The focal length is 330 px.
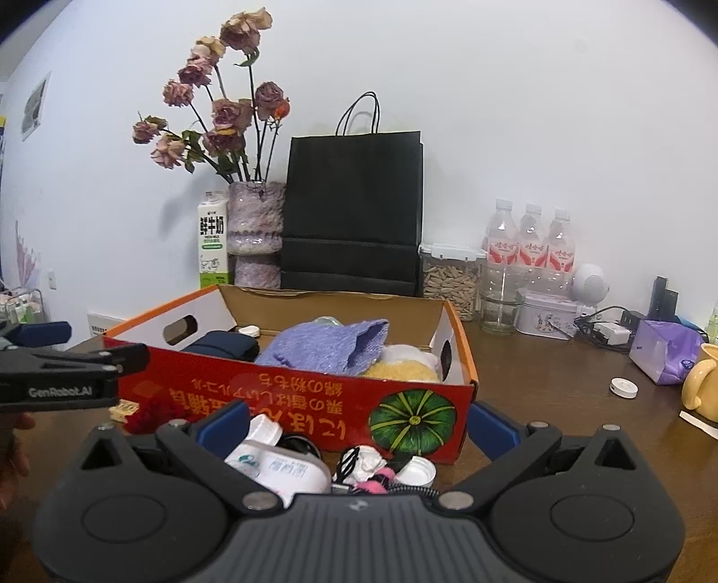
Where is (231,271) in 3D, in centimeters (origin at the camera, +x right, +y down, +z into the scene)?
(-28.7, -11.7, 70.6)

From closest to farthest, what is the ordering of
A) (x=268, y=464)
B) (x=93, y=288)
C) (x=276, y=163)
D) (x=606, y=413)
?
(x=268, y=464) < (x=606, y=413) < (x=276, y=163) < (x=93, y=288)

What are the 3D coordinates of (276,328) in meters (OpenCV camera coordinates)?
(-0.120, 0.006, 0.470)

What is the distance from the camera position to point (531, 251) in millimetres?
560

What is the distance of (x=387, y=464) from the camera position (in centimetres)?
20.7

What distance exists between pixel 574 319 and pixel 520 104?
444 millimetres

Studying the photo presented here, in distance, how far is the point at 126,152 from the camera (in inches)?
30.71

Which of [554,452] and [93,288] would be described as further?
[93,288]

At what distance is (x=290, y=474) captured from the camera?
6.41 inches

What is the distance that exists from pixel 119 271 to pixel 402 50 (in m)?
1.07

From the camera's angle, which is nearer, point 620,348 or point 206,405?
point 206,405

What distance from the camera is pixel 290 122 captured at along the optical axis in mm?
645

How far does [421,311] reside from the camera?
42.6cm

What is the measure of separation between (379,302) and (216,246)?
0.44 meters

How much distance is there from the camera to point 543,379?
36.3 centimetres

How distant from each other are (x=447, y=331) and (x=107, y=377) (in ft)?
1.05

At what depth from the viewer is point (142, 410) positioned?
21.6cm

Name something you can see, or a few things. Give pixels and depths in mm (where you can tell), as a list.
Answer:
- white disc (623, 388): 314 mm
- purple knitted cloth (332, 345)
- purple packet (663, 354)
- yellow mug (702, 381)
- white bottle (278, 467): 168 mm
- white cap (419, 470): 211 mm
